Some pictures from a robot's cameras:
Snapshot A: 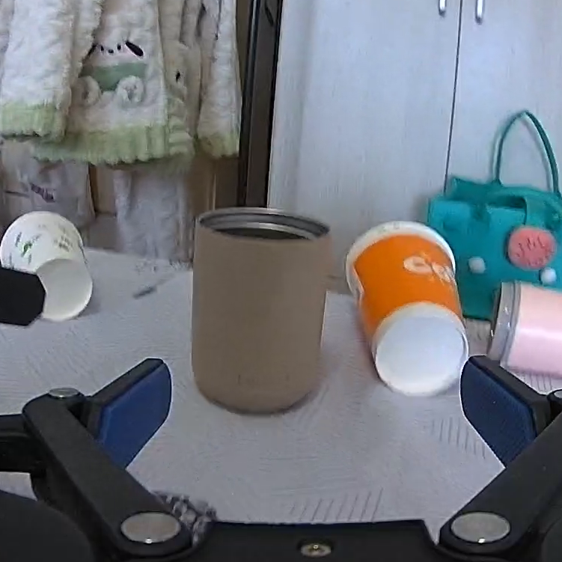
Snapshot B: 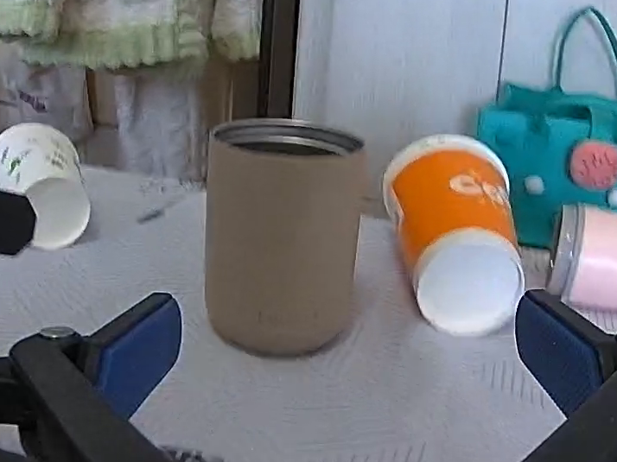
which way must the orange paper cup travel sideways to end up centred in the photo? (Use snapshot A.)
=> left
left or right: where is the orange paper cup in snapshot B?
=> right
